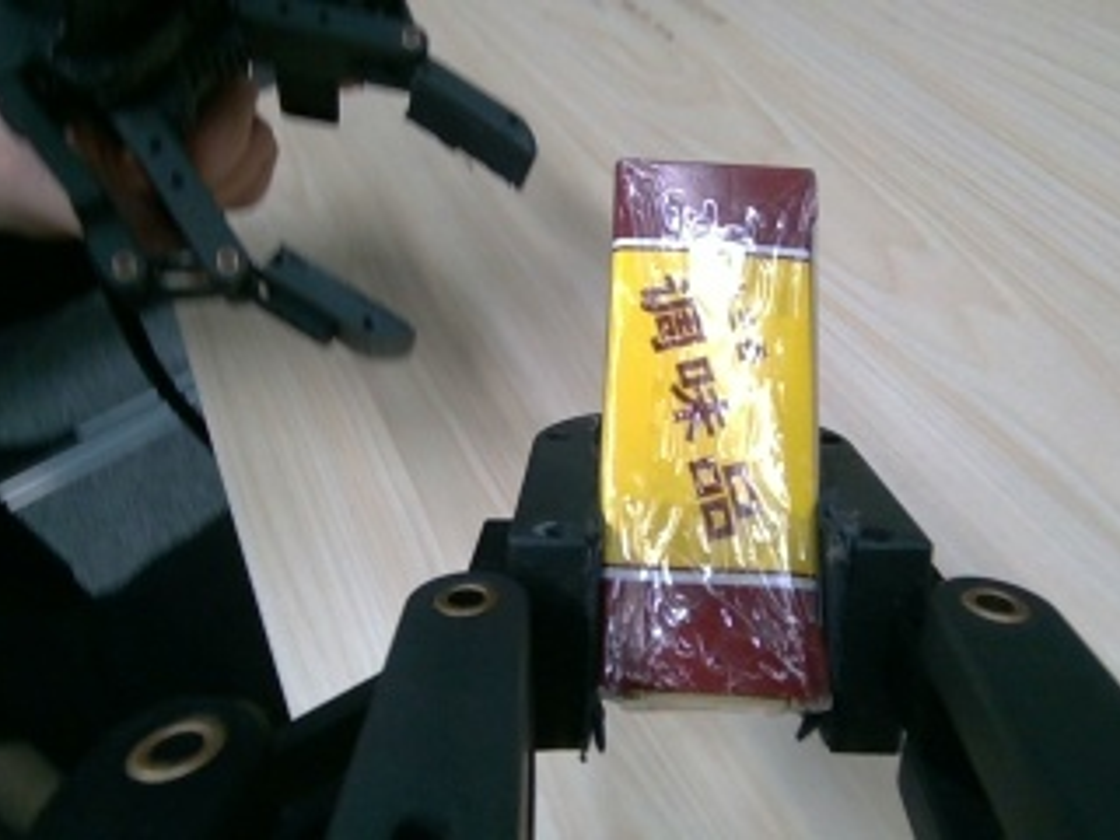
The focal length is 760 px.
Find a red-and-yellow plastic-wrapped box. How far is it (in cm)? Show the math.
Location: (708, 456)
Edges: (706, 164), (716, 703)
Span in the image = sqrt((716 - 706)**2 + (703 - 164)**2) = 539 px
True span ~ 6.2 cm
Distance = focal length * true span / span in the image = 760 * 6.2 / 539 = 8.7 cm
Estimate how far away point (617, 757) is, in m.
0.198
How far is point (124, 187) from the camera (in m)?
0.193
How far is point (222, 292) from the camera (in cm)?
19.5
